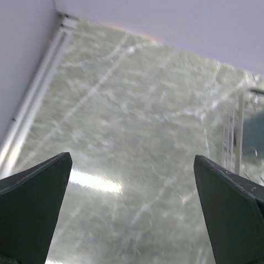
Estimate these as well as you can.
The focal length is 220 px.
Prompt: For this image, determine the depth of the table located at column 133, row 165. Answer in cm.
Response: 40.7 cm.

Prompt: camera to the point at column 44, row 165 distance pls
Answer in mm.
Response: 116 mm.

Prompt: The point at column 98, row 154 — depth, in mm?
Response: 406 mm.

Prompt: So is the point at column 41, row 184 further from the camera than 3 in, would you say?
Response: Yep.

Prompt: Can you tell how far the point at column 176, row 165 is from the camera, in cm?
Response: 41.7 cm.

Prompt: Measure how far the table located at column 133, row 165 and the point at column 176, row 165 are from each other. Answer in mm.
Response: 85 mm.

